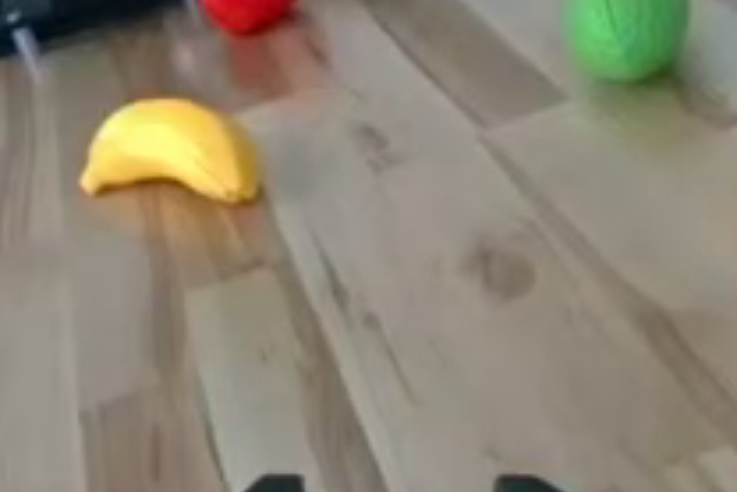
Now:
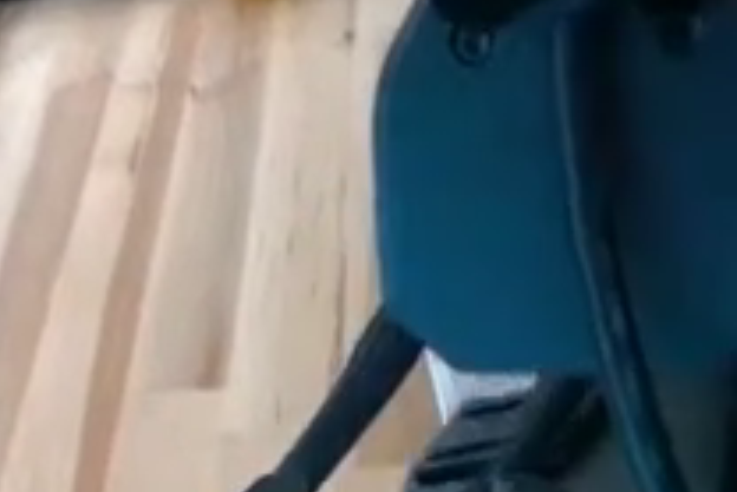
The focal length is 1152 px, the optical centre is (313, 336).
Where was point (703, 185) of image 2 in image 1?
moved
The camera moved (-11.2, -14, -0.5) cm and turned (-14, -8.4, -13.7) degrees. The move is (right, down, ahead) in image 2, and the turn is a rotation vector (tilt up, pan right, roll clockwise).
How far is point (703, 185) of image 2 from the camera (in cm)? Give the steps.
Same point in image 1: it moved, so can't triangulate
Estimated depth: about 16.8 cm
